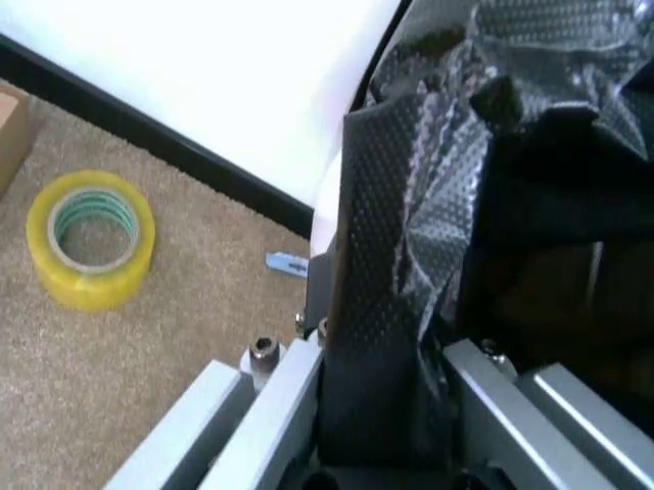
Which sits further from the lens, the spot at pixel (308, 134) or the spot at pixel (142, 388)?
Looks like the spot at pixel (308, 134).
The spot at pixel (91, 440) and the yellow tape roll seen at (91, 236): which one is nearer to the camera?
The spot at pixel (91, 440) is in front.
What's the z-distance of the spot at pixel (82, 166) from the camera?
The spot at pixel (82, 166) sits about 17.3 in away.
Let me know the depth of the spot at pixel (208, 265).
Depth: 18.8 in.
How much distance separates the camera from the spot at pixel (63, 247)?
Roughly 15.5 in from the viewpoint.
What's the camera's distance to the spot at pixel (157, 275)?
The camera is 17.2 in from the spot at pixel (157, 275).
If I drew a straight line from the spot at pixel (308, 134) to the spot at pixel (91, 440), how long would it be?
Roughly 14.2 in in a straight line.
